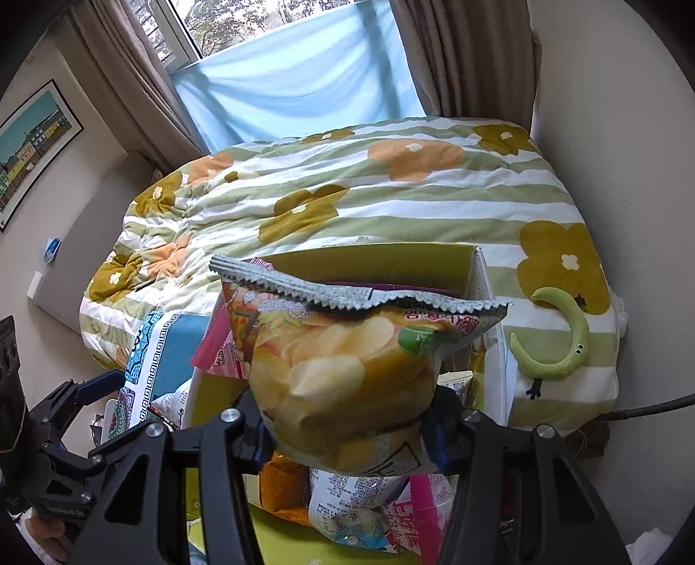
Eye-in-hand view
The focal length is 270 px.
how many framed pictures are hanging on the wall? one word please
one

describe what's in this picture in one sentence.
a black gripper holds a snack bag over an open box of packets, with a striped, flower-patterned bed and a window behind it.

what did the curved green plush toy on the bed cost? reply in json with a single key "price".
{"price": "can't tell from the photo"}

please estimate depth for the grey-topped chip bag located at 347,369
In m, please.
Roughly 0.074 metres.

